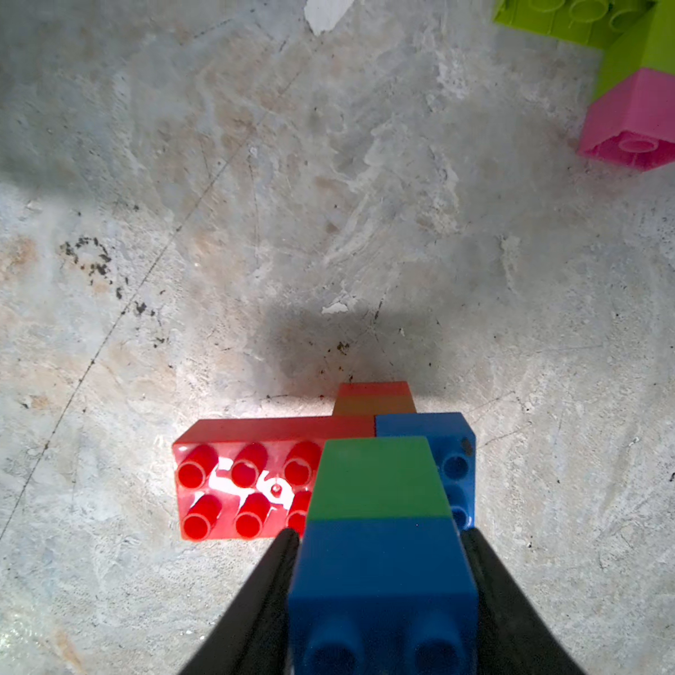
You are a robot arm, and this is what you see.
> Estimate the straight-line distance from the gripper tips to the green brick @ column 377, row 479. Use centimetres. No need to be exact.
2 centimetres
